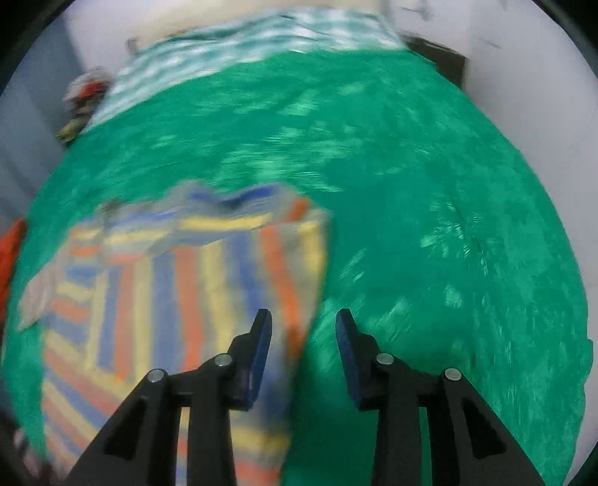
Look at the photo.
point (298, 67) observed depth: 0.396 m
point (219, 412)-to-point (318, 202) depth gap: 0.119 m
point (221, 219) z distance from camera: 0.175 m
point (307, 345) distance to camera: 0.126 m
